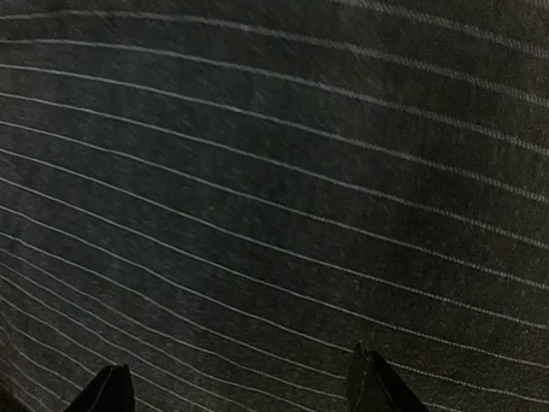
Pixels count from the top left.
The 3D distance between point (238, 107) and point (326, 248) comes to 47 millimetres.
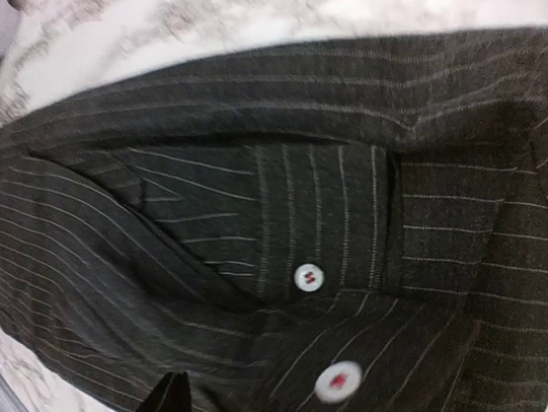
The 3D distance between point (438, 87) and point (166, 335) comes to 164 millimetres.
